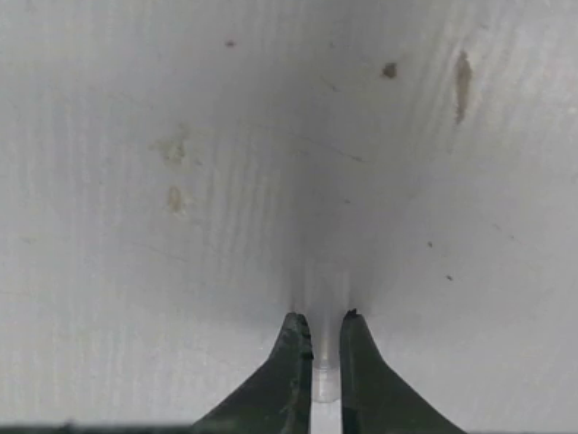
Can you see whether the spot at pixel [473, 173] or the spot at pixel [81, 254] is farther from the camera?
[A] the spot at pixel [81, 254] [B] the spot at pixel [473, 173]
A
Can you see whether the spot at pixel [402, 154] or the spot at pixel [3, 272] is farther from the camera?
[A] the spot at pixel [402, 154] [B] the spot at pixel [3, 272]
B
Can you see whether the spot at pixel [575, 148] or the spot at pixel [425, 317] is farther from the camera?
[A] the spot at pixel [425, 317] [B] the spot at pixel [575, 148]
A
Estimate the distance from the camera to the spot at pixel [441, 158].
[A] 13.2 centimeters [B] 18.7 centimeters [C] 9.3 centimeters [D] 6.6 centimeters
A
